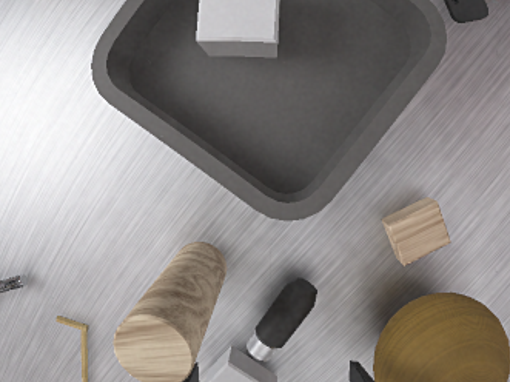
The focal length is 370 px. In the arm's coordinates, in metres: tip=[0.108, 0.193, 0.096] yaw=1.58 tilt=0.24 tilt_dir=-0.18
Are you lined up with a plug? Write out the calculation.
Plug: pixel (282, 319)
Going straight down, the gripper lands at: (275, 329)
Error right in the image: about 0.003 m
Error up in the image: about 0.006 m
Image right, in the arm's axes = (cos(yaw), sin(yaw)) = (cos(1.58), sin(1.58)) = (-0.009, 1.000)
Image up, in the arm's axes = (-sin(yaw), cos(yaw)) = (-1.000, -0.009)
Move = error right * image right + error up * image up = 0.003 * (-0.009, 1.000) + 0.006 * (-1.000, -0.009) = (-0.006, 0.003) m
Goal = tip + move = (0.108, 0.193) + (-0.006, 0.003) = (0.102, 0.196) m
Length of the move = sqrt((-0.006)^2 + 0.003^2) = 0.007 m
Lined up (within 0.02 m)? 0.007 < 0.02, so yes
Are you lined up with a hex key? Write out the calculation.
Hex key: pixel (83, 344)
Going straight down, the gripper lands at: (275, 329)
Error right in the image: about -0.121 m
Error up in the image: about -0.026 m
Image right, in the arm's axes = (cos(yaw), sin(yaw)) = (cos(1.58), sin(1.58)) = (-0.009, 1.000)
Image up, in the arm's axes = (-sin(yaw), cos(yaw)) = (-1.000, -0.009)
Move = error right * image right + error up * image up = -0.121 * (-0.009, 1.000) + (-0.026) * (-1.000, -0.009) = (0.027, -0.121) m
Goal = tip + move = (0.108, 0.193) + (0.027, -0.121) = (0.135, 0.072) m
Length of the move = sqrt(0.027^2 + (-0.121)^2) = 0.124 m
Lined up (within 0.02 m)? 0.124 >= 0.02, so no
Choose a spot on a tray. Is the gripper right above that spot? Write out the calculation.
Tray: pixel (279, 96)
Going straight down, the gripper lands at: (275, 329)
Error right in the image: about 0.001 m
Error up in the image: about 0.115 m
Image right, in the arm's axes = (cos(yaw), sin(yaw)) = (cos(1.58), sin(1.58)) = (-0.009, 1.000)
Image up, in the arm's axes = (-sin(yaw), cos(yaw)) = (-1.000, -0.009)
Move = error right * image right + error up * image up = 0.001 * (-0.009, 1.000) + 0.115 * (-1.000, -0.009) = (-0.115, 0.000) m
Goal = tip + move = (0.108, 0.193) + (-0.115, 0.000) = (-0.007, 0.193) m
Length of the move = sqrt((-0.115)^2 + 0.000^2) = 0.115 m
Lined up (within 0.02 m)? 0.115 >= 0.02, so no
